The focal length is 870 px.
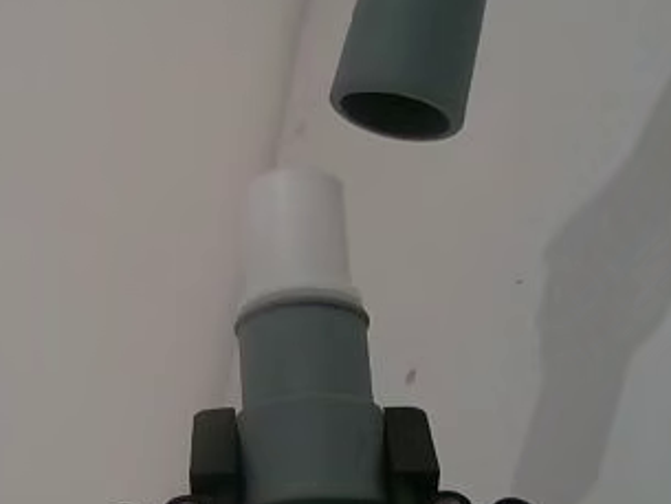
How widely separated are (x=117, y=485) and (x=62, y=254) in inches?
5.36

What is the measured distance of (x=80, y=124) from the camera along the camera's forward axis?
0.539 meters

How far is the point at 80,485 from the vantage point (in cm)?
44.1

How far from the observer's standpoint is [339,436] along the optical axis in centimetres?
14.3

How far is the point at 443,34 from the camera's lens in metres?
0.153

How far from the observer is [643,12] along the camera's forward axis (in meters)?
0.301

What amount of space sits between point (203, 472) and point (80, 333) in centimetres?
35.9

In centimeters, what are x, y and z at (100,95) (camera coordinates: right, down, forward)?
(-15.1, -9.9, 55.6)

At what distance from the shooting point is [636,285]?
24.2 centimetres

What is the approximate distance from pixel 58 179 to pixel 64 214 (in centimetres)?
2.4

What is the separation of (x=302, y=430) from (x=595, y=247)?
151mm

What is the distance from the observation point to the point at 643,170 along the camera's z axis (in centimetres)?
26.5

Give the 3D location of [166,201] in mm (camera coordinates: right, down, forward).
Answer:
(-109, -32, 558)

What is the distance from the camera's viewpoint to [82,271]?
495 mm

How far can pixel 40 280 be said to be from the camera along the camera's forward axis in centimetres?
47.5

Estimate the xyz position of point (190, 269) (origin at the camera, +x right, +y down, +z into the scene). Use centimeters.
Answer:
(-9.3, 1.2, 55.0)
